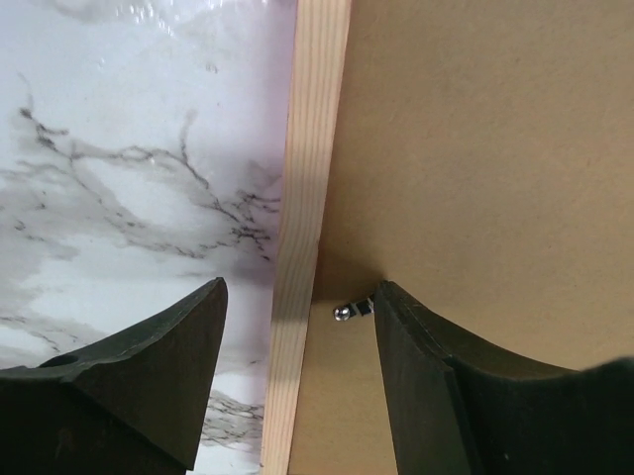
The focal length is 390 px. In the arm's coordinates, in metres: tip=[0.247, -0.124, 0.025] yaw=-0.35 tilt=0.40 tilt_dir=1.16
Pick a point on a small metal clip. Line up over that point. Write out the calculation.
Small metal clip: at (364, 307)
Spot straight below the gripper: (303, 291)
Gap right in the picture ≈ 0.025 m
Gap up in the picture ≈ -0.013 m
Picture right, in the arm's axes = (cos(yaw), sin(yaw)) = (cos(-0.35), sin(-0.35)) = (0.939, -0.343)
Picture up, in the arm's axes = (-sin(yaw), cos(yaw)) = (0.343, 0.939)
Move = gap right × picture right + gap up × picture up = 0.025 × (0.939, -0.343) + (-0.013) × (0.343, 0.939) = (0.019, -0.021) m
Goal = tip + move = (0.247, -0.124) + (0.019, -0.021) = (0.266, -0.145) m
Length of the move = √(0.019² + (-0.021)²) = 0.028 m
Lined up already (within 0.02 m)? 0.028 ≥ 0.02, so no
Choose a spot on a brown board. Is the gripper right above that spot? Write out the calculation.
Brown board: at (480, 187)
Spot straight below the gripper: (303, 291)
Gap right in the picture ≈ 0.064 m
Gap up in the picture ≈ 0.039 m
Picture right, in the arm's axes = (cos(yaw), sin(yaw)) = (cos(-0.35), sin(-0.35)) = (0.939, -0.343)
Picture up, in the arm's axes = (-sin(yaw), cos(yaw)) = (0.343, 0.939)
Move = gap right × picture right + gap up × picture up = 0.064 × (0.939, -0.343) + 0.039 × (0.343, 0.939) = (0.073, 0.015) m
Goal = tip + move = (0.247, -0.124) + (0.073, 0.015) = (0.320, -0.109) m
Length of the move = √(0.073² + 0.015²) = 0.075 m
Lined up (within 0.02 m)? 0.075 ≥ 0.02, so no
